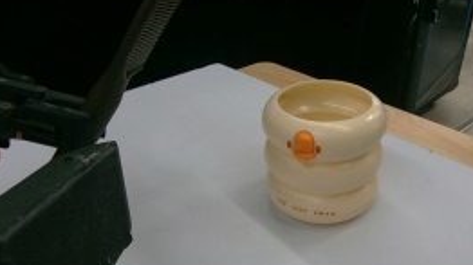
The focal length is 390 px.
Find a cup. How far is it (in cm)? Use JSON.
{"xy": [324, 150], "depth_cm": 29.0}
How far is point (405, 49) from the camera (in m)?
1.60
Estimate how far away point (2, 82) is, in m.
0.25
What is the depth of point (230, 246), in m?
0.32
